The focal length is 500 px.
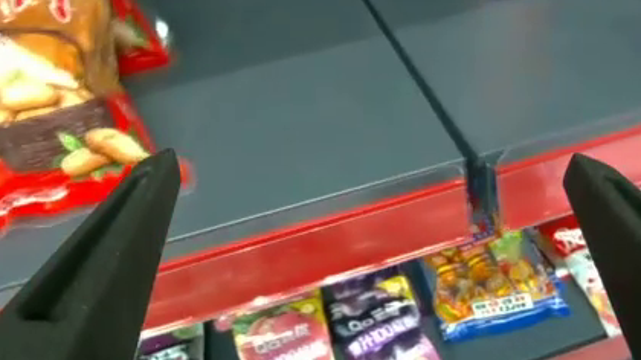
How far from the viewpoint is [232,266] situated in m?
0.262

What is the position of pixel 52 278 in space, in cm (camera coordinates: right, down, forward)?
(-4.6, 1.7, 8.7)

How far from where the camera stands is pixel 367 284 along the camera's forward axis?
2.183ft

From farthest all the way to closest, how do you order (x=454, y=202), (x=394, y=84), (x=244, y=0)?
(x=244, y=0)
(x=394, y=84)
(x=454, y=202)

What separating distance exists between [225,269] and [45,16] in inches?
6.52

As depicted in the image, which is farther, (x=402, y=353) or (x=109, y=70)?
(x=402, y=353)

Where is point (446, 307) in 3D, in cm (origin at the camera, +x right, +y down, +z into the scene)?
(15.9, 16.1, 61.7)

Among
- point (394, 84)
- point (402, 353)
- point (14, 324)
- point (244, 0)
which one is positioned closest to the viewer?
point (14, 324)

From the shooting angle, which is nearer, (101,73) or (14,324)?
(14,324)

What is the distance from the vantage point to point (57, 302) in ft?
0.278

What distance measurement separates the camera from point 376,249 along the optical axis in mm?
275

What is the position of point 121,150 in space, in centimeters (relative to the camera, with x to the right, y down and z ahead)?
(-10.7, -1.6, 27.4)

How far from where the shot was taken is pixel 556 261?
65.7 centimetres

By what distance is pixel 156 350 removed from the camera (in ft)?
2.082

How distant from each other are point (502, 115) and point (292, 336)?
1.384ft

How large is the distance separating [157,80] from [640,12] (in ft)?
1.121

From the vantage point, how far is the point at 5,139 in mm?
263

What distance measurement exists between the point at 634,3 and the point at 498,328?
1.329 feet

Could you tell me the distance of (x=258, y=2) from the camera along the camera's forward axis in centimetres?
41.4

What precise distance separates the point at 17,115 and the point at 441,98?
0.776 feet

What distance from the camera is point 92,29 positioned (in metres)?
0.291

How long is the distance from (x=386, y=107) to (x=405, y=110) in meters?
0.012

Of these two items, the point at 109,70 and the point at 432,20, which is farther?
the point at 432,20
